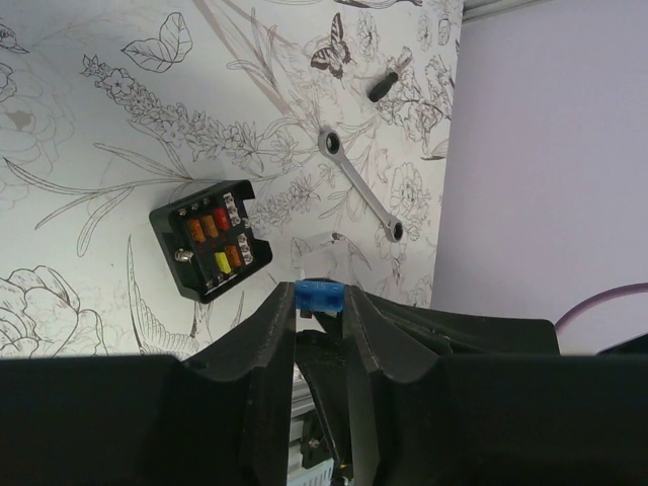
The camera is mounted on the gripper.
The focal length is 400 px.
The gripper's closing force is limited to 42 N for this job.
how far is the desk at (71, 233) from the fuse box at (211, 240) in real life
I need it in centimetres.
10.3
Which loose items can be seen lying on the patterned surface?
A black box holding colored fuses, a double-ended wrench, a small dark-handled tool and a clear plastic piece are on the surface.
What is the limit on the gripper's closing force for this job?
The closing force is limited to 42 N.
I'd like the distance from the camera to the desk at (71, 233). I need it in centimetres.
28.4
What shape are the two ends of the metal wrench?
Round rings
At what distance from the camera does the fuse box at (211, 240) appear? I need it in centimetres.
34.3
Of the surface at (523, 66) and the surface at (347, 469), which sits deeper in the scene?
surface at (523, 66)
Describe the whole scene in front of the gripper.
A black gripper holds a small blue item above a white surface decorated with line drawings of flowers, leaves and a butterfly. Several objects rest on that surface, and a plain pale lilac area fills the right side of the view.
